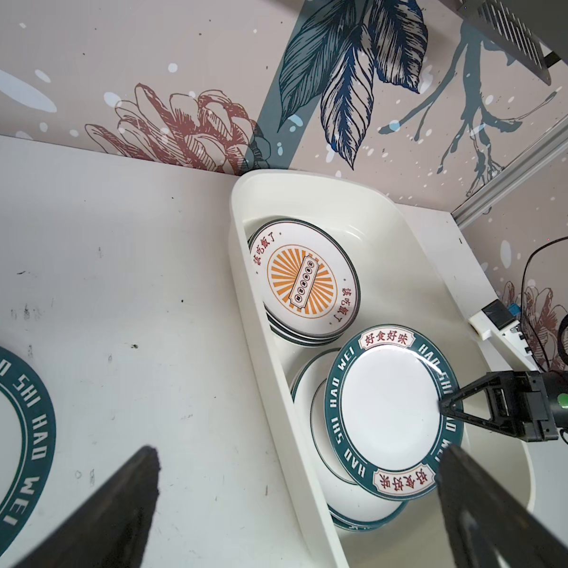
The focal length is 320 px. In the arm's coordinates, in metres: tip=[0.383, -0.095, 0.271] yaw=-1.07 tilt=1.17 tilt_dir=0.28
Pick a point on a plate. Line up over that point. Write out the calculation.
Plate: at (392, 375)
Spot straight below the gripper: (157, 513)
Gap right in the image ≈ 0.234 m
Gap up in the image ≈ 0.130 m
Image right, in the arm's axes = (cos(yaw), sin(yaw)) = (cos(-1.07), sin(-1.07)) = (0.480, -0.877)
Image up, in the arm's axes = (-sin(yaw), cos(yaw)) = (0.877, 0.480)
Move = gap right * image right + gap up * image up = 0.234 * (0.480, -0.877) + 0.130 * (0.877, 0.480) = (0.226, -0.143) m
New position = tip + move = (0.383, -0.095) + (0.226, -0.143) = (0.609, -0.238) m
Length of the move = sqrt(0.226^2 + (-0.143)^2) = 0.267 m
Lined up before the move (within 0.02 m)? 0.267 >= 0.02, so no
